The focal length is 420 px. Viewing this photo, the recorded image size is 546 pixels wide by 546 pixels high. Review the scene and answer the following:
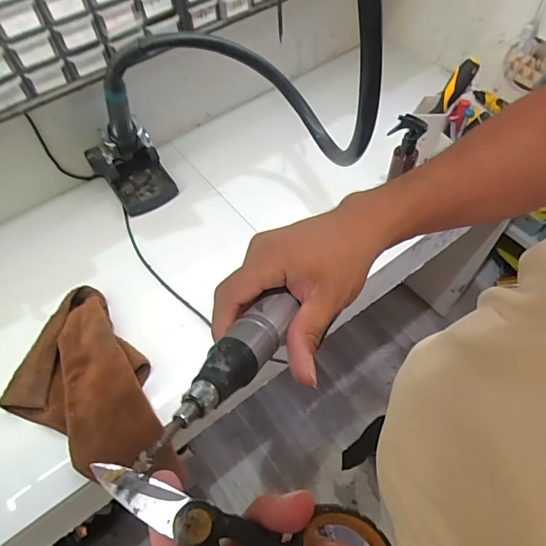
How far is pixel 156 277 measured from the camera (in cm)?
66.0

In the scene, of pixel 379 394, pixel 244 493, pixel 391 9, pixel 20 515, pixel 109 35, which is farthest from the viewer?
pixel 379 394

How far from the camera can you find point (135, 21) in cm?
52.1

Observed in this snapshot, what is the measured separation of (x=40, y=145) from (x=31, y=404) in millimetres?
388

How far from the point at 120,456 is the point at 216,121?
24.15 inches

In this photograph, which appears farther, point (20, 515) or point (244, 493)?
point (244, 493)

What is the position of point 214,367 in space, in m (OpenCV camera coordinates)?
(-0.032, 0.051, 0.230)

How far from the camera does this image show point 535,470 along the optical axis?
0.189m

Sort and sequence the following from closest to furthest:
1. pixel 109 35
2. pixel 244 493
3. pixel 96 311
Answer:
pixel 109 35, pixel 96 311, pixel 244 493

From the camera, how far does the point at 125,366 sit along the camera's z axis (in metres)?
0.553

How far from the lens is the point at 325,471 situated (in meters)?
1.227

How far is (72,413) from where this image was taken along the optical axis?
524mm

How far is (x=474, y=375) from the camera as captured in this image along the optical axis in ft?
0.837

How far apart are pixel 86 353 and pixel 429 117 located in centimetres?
62.1

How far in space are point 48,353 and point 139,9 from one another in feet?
1.479

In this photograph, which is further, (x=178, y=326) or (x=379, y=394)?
(x=379, y=394)

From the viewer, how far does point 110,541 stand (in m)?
1.082

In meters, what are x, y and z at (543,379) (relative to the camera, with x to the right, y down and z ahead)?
(0.124, 0.049, 0.193)

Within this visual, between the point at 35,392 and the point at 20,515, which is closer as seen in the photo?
the point at 35,392

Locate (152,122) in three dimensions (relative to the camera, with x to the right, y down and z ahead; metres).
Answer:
(-0.224, -0.279, 0.783)

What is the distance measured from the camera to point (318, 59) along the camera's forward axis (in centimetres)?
92.3

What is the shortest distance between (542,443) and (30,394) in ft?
1.820

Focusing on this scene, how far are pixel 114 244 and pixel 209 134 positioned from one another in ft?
0.984
